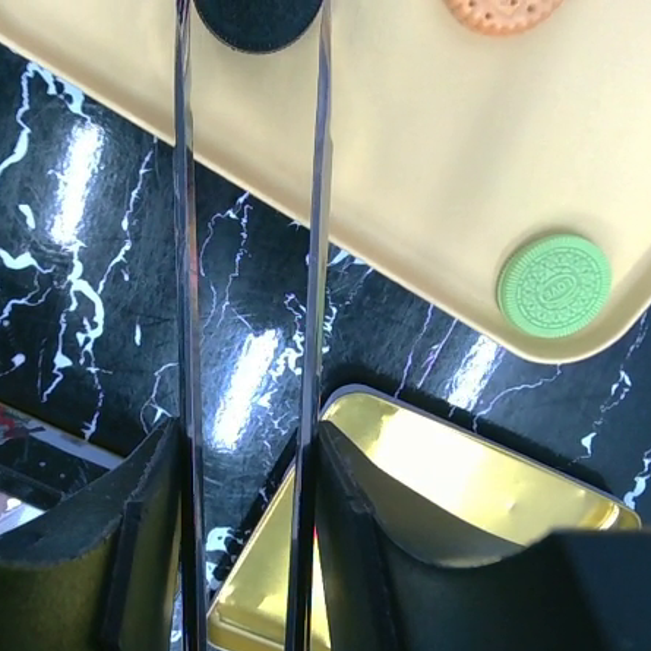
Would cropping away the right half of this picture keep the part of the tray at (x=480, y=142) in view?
no
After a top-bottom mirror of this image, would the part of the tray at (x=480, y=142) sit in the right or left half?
right
